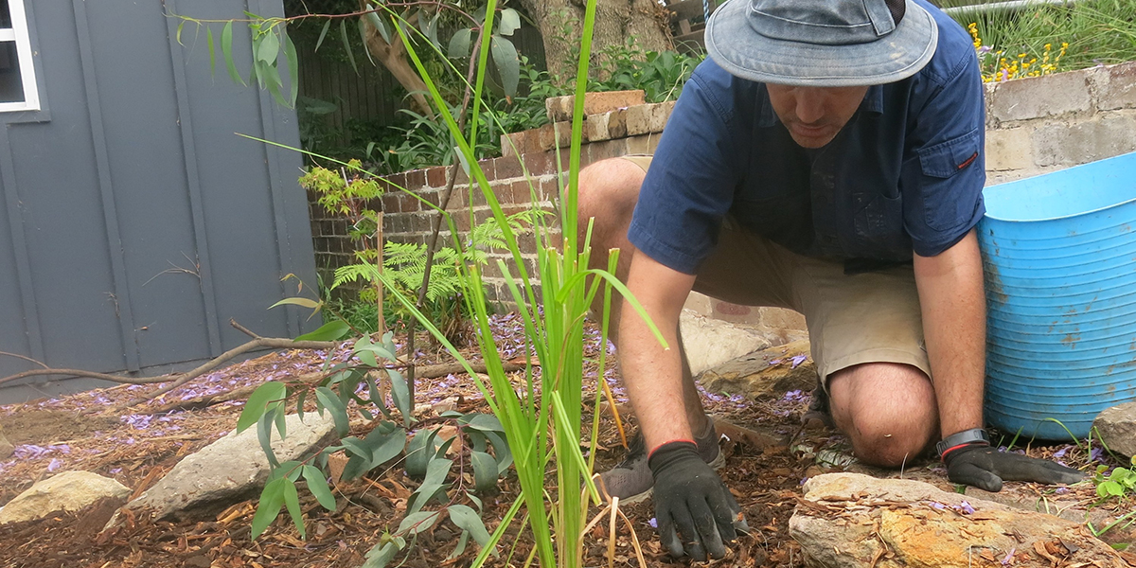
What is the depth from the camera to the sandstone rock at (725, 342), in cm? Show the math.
Opposite edges: (682, 343), (771, 343)
True span across the line of sight: about 35.3 cm
Span in pixels = 771 - 682 = 89 px
Focal length: about 820 px
Distance from the camera = focal length * true span / span in pixels = 820 * 35.3 / 89 = 325.2 cm
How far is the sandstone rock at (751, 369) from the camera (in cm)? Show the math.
Opposite edges: (705, 390), (813, 363)
True span across the line of sight: about 36.5 cm
Span in pixels = sqrt((813 - 705)^2 + (390 - 363)^2) = 111 px
Distance from the camera = focal length * true span / span in pixels = 820 * 36.5 / 111 = 269.6 cm
